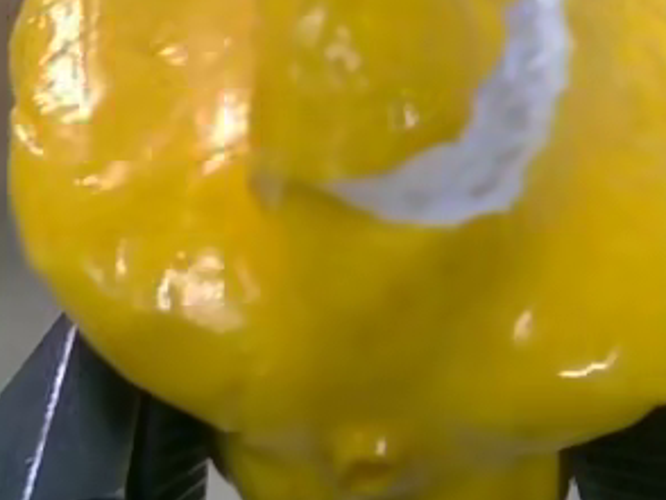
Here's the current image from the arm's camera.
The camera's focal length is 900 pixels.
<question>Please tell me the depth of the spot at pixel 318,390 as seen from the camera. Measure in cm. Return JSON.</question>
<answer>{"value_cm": 5.7}</answer>
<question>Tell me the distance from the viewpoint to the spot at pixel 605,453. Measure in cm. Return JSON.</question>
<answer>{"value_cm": 7.7}</answer>
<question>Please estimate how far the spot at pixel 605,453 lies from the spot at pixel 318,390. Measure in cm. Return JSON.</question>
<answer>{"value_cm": 3.2}</answer>
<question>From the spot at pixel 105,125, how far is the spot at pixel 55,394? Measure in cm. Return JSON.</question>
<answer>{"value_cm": 1.9}</answer>
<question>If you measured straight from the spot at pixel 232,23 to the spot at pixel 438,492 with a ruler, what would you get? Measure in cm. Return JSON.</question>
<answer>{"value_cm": 3.7}</answer>
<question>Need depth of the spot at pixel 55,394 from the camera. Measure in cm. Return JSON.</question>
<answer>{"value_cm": 6.2}</answer>
